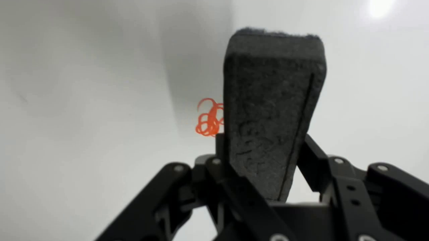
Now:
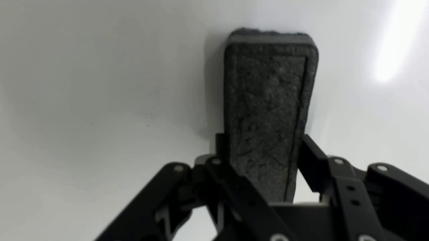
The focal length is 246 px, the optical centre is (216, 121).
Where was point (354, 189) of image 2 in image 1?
on the gripper
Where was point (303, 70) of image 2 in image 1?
moved
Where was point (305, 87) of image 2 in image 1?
moved
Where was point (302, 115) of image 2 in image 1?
moved
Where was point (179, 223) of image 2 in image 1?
on the gripper
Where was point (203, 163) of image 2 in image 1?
on the gripper
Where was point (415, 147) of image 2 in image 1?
[337, 88]
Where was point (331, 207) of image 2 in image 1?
on the gripper
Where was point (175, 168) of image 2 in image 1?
on the gripper
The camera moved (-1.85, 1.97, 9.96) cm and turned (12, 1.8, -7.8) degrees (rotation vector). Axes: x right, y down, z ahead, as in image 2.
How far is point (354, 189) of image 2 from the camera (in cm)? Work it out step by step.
Match in image 1: it moves with the camera, so can't triangulate
Estimated depth ≈ 9.5 cm
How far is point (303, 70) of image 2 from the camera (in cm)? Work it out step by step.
Match in image 1: it moved, so can't triangulate
Estimated depth ≈ 13.1 cm
